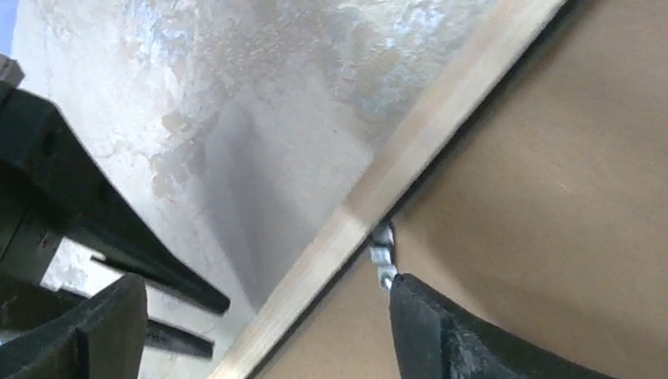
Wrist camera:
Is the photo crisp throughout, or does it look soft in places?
The photo looks soft and somewhat blurry in places.
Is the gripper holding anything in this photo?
No, the gripper doesn't appear to be holding anything.
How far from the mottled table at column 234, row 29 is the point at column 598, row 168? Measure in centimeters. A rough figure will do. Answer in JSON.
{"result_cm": 16}
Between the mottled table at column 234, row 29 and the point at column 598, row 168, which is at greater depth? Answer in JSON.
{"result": "mottled table at column 234, row 29"}
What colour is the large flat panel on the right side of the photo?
The large flat panel is brown.
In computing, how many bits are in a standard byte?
A standard byte has eight bits.
